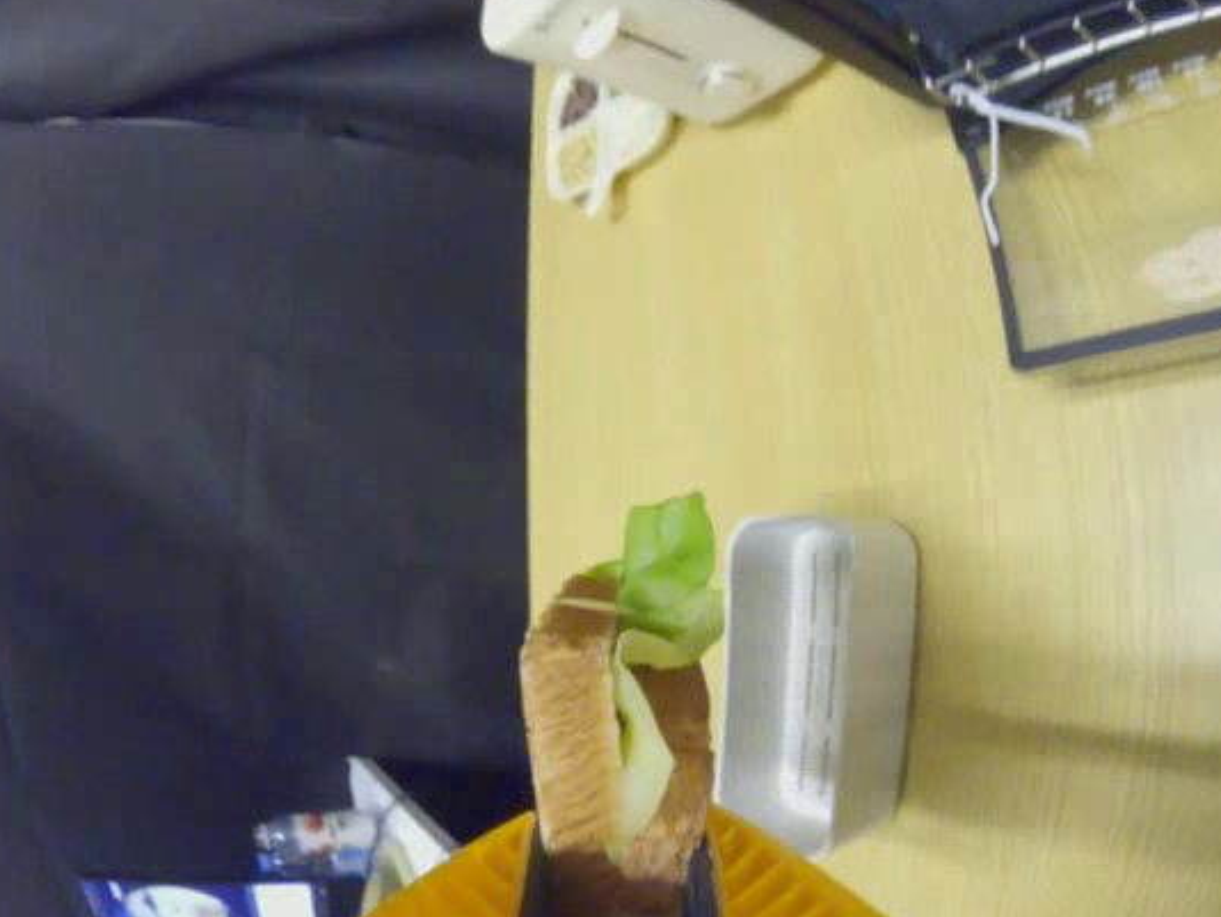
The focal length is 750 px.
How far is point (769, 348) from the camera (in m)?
0.36
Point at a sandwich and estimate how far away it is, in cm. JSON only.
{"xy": [632, 794], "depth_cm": 12.1}
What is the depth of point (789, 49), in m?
0.30
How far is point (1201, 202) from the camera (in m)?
0.17
